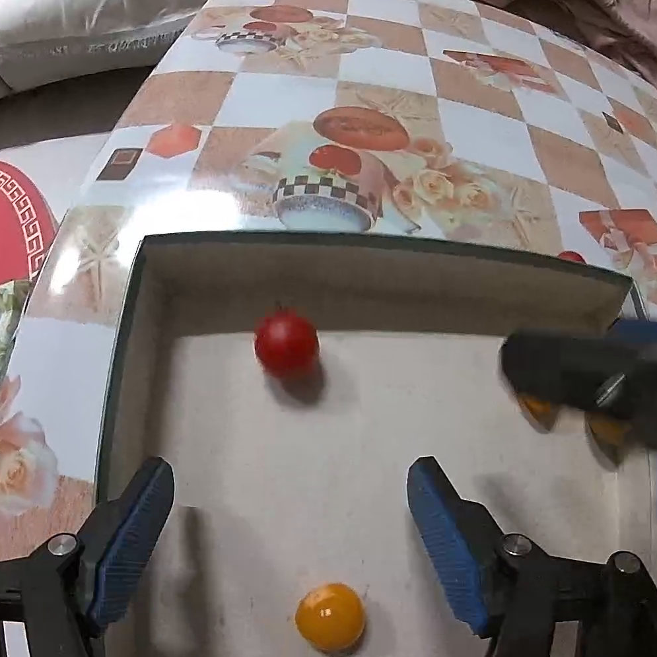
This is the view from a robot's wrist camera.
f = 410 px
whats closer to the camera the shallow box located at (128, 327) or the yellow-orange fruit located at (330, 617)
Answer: The yellow-orange fruit sits closer.
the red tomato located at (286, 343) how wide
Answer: I'd put it at 2.2 centimeters.
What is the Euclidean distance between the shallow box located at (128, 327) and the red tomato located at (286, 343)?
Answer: Just about 5.2 centimeters.
